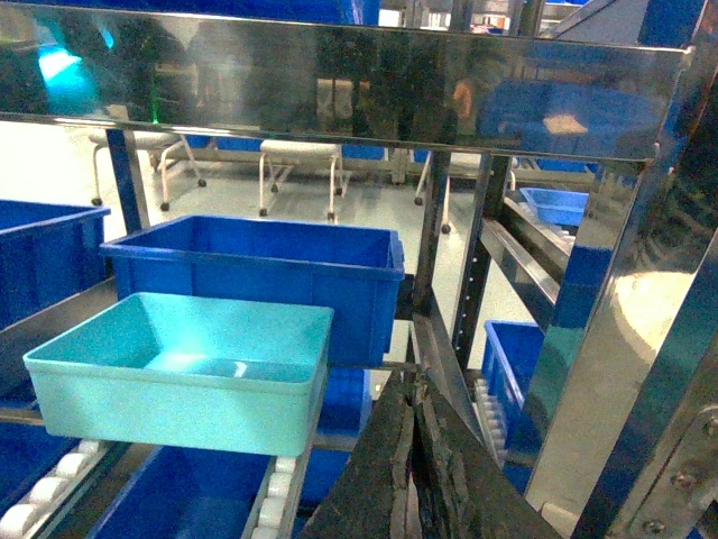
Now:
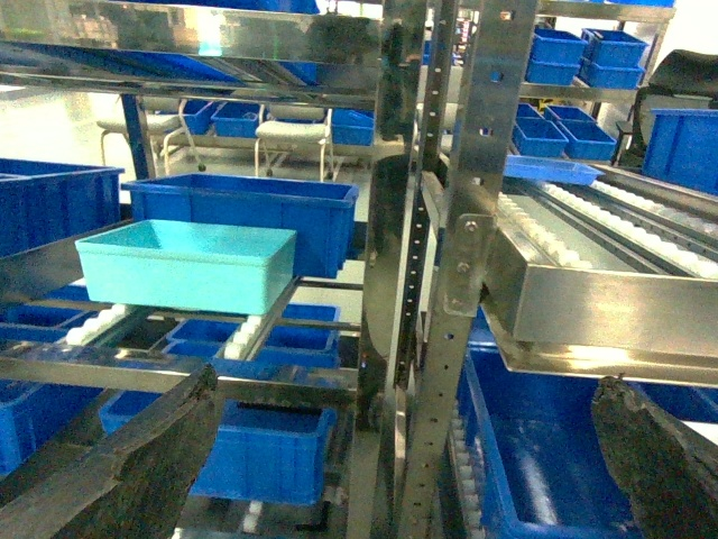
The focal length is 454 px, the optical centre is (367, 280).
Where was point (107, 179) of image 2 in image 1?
[88, 225]
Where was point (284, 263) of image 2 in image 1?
[321, 365]
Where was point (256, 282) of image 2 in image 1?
[287, 414]
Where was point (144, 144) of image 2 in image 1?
[133, 179]
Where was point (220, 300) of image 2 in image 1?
[236, 438]
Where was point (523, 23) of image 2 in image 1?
out of view
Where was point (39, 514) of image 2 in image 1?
on the gripper
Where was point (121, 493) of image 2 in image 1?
on the gripper
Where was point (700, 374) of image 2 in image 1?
out of view
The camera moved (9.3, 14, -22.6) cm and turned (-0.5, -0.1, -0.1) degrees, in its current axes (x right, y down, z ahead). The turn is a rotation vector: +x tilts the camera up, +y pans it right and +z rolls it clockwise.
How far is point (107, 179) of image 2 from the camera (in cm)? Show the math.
Same point in image 1: (88, 225)
Lens distortion: small
Without the rotation = (88, 225) rotated by (0.5, 0.1, 0.1) degrees = (89, 221)
Disparity in y = 221 − 179 = 42 px
Pixels from centre = 221 − 280 = -59 px
Depth = (focal length × move down − pixels from centre × move ahead) / disparity = (454 × 14 − (-59) × (-22.6)) / 42 = (6356 − 1333.4) / 42 = 5022.6 / 42 = 119.6 cm
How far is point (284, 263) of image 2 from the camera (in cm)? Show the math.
Same point in image 1: (321, 365)
Lens distortion: small
Without the rotation = (321, 365) rotated by (0.5, 0.1, 0.1) degrees = (322, 361)
Disparity in y = 361 − 263 = 98 px
Pixels from centre = 361 − 280 = 81 px
Depth = (focal length × move down − pixels from centre × move ahead) / disparity = (454 × 14 − 81 × (-22.6)) / 98 = (6356 − (-1830.6)) / 98 = 8186.6 / 98 = 83.5 cm
